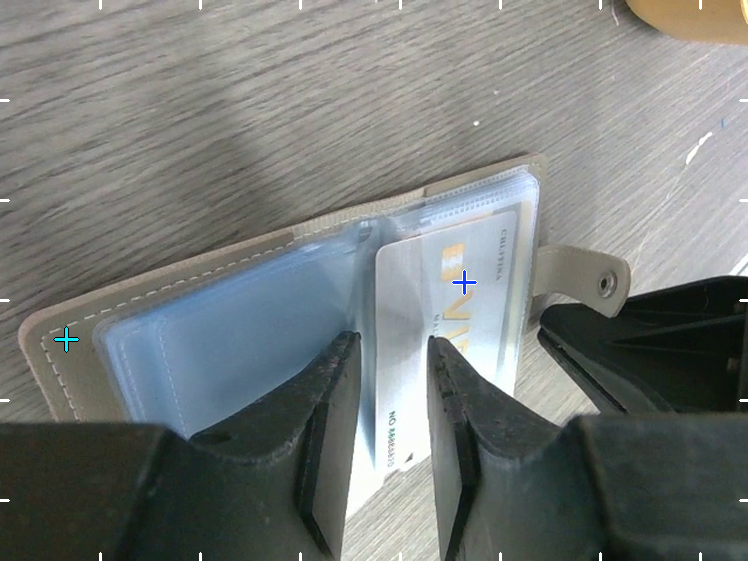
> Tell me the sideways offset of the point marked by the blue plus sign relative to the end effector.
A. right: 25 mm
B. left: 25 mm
A.
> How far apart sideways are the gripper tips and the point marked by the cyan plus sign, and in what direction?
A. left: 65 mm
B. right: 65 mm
A.
